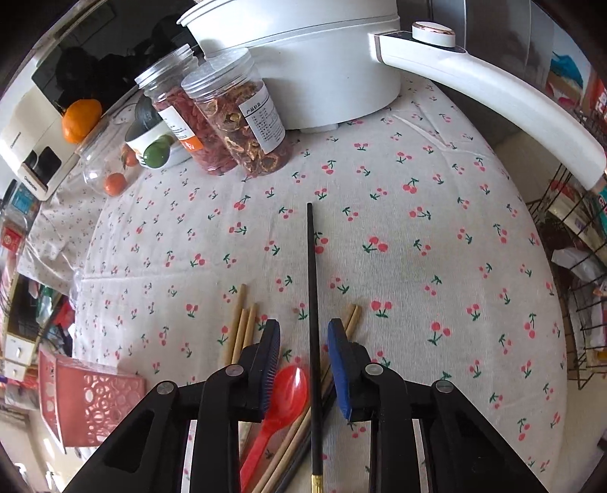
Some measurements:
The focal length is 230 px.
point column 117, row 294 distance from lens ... 8.2 inches
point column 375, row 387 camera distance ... 2.8 inches
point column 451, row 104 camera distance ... 7.7 inches
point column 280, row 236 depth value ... 7.2 inches
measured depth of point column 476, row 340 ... 4.7 inches
